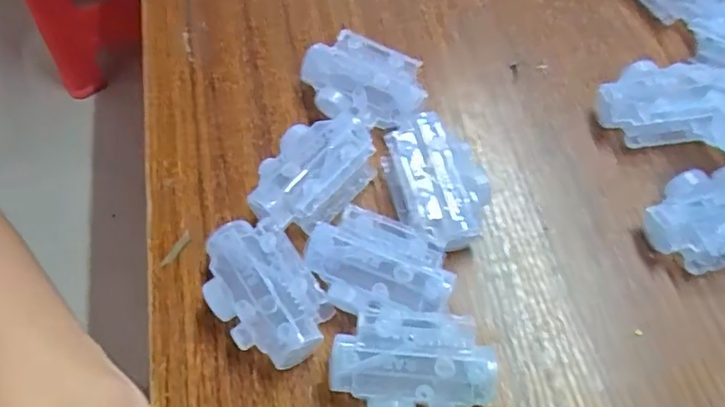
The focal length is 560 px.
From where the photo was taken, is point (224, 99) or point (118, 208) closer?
point (224, 99)

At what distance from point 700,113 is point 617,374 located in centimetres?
14.2

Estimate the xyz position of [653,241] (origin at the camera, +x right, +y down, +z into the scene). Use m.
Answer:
(0.144, 0.019, 0.279)

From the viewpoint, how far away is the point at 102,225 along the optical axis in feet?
3.482

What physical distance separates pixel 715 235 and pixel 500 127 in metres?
0.116

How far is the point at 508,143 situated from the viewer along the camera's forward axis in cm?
31.2

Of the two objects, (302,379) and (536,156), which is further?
(536,156)

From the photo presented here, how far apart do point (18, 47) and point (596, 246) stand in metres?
1.394

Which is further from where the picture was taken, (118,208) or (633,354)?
(118,208)

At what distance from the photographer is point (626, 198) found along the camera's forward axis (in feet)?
0.976

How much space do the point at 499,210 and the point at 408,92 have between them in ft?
0.258

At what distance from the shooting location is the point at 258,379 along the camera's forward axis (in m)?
0.260

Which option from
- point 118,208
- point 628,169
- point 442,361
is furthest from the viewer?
point 118,208

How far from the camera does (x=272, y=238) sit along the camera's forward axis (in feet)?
0.848

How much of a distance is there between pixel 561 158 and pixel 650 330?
0.099 metres

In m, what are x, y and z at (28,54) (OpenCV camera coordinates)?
(-0.761, -0.340, 1.285)

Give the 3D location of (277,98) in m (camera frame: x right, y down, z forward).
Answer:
(-0.050, -0.061, 0.329)

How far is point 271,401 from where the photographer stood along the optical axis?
0.836 feet

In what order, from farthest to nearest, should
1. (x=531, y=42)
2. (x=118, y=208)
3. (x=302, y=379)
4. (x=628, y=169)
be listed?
(x=118, y=208) > (x=531, y=42) > (x=628, y=169) > (x=302, y=379)

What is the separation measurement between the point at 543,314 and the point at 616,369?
0.128 feet

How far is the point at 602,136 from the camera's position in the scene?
316 mm

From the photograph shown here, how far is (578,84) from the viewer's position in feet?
1.090

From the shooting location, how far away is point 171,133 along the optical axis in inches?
12.75
